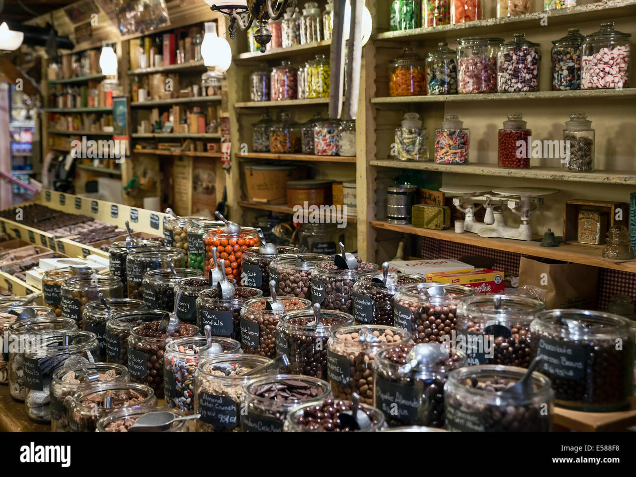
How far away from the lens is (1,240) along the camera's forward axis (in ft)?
17.5

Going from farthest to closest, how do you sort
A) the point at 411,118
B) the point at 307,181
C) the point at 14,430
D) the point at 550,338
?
1. the point at 307,181
2. the point at 411,118
3. the point at 14,430
4. the point at 550,338

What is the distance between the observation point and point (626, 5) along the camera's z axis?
97.5 inches

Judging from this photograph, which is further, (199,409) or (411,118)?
(411,118)

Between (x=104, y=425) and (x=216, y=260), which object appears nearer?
(x=104, y=425)

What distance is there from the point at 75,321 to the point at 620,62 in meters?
2.29

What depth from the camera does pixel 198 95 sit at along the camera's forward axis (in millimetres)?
5565

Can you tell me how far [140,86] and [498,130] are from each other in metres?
4.34

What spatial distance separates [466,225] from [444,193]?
0.28m

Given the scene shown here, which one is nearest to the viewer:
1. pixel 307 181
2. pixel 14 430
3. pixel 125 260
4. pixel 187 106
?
pixel 14 430

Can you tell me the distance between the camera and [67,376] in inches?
63.8

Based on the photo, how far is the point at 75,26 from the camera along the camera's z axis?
24.9ft

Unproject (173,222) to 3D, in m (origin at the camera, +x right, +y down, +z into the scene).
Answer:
(-0.63, -0.07, 2.80)

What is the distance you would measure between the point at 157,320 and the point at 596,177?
1853 mm

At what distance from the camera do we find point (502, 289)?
2810 mm

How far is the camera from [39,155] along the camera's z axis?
10223 mm

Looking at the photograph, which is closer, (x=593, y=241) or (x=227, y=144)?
(x=593, y=241)

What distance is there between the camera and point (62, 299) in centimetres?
233

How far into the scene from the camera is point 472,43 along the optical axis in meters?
3.12

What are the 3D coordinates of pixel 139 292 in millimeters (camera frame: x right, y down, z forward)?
(-678, 207, 2432)

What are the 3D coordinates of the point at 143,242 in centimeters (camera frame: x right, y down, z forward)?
(-76, 2, 278)

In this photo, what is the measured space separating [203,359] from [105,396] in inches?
9.9

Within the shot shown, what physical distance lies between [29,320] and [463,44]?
233cm
